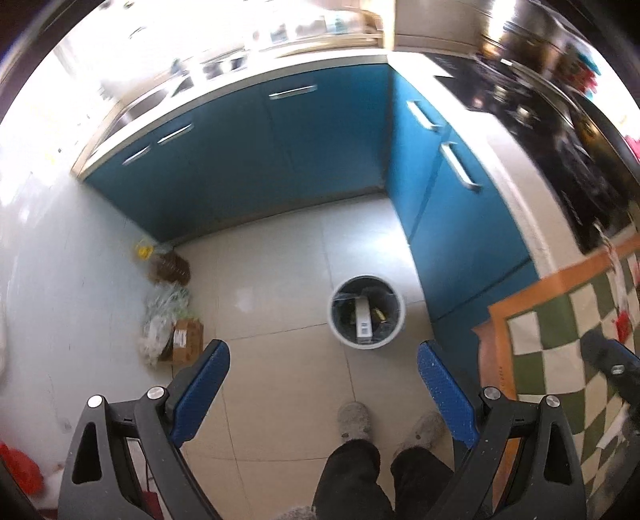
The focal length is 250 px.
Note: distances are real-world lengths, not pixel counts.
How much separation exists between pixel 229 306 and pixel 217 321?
0.309ft

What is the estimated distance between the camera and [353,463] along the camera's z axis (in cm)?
51.5

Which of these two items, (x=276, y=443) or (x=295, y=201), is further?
(x=295, y=201)

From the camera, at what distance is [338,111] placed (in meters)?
0.69

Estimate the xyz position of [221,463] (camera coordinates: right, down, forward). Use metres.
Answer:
(-0.463, 0.892, 0.805)

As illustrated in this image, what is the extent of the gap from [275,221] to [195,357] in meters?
0.78

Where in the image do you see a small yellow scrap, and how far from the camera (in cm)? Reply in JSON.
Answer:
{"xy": [379, 315], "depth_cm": 85.3}

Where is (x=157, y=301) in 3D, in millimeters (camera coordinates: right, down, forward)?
(-756, 135, 941)

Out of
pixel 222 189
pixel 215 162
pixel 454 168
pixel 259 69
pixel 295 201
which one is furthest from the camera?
pixel 295 201

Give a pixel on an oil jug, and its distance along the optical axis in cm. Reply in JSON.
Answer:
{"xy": [168, 265], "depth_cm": 102.0}

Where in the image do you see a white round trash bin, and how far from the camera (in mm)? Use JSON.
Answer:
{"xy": [367, 342], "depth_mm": 757}

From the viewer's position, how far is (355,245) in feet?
3.67

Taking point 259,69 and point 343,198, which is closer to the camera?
point 259,69

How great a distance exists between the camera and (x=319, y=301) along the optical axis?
1045 millimetres

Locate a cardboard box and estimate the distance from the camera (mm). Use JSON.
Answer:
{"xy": [186, 340], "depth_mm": 909}

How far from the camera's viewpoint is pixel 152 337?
0.79 m

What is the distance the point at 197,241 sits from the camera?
49.55 inches

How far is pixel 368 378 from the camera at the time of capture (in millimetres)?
901

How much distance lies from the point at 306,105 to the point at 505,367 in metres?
0.88

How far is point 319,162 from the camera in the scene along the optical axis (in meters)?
0.91

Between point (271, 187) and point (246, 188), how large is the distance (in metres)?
0.11
